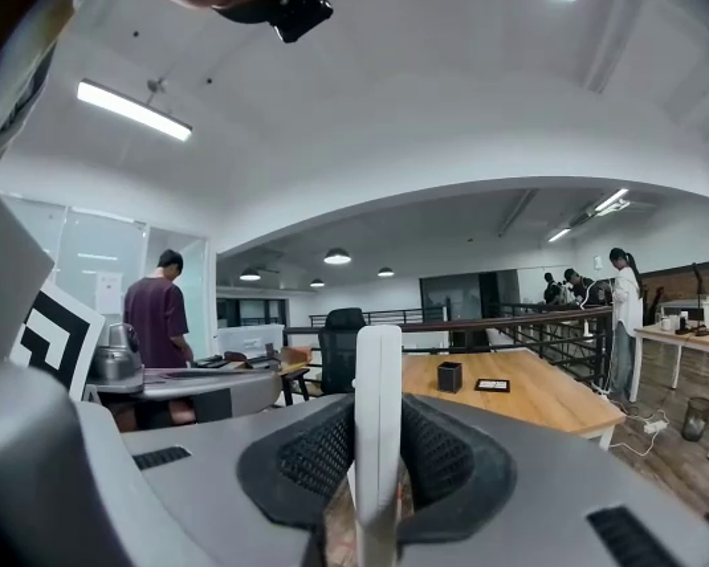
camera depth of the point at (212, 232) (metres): 3.01
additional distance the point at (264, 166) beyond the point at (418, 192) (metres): 1.00
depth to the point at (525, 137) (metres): 1.32
